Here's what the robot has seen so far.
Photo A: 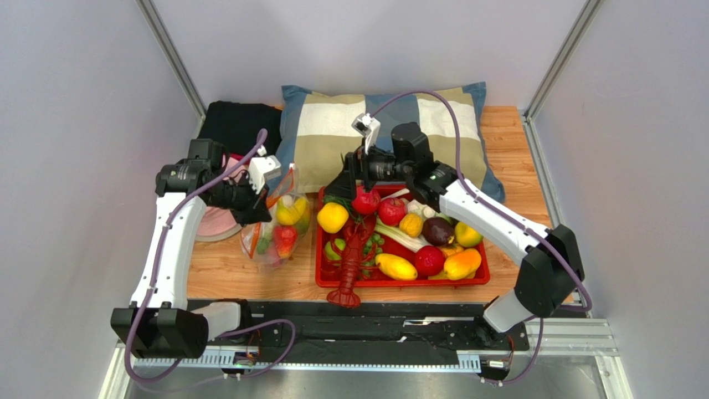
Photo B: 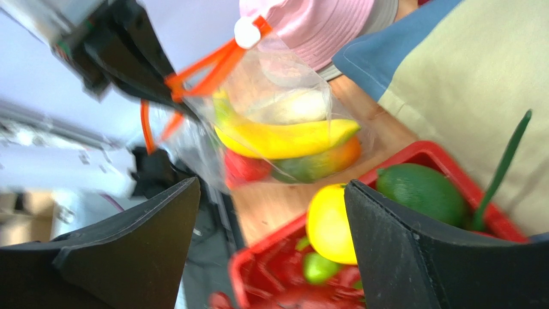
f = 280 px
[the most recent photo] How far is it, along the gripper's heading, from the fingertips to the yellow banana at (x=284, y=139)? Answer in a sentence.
For the fingertips to be even with the yellow banana at (x=284, y=139), the arm must advance 8.5 cm.

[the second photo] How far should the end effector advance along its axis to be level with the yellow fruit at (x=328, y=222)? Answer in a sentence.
The approach depth from the fingertips to the yellow fruit at (x=328, y=222) is about 3.2 cm.

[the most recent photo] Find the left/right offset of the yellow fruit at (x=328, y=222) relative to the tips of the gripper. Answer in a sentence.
Measured sideways from the fingers, the position of the yellow fruit at (x=328, y=222) is 5.4 cm to the right.

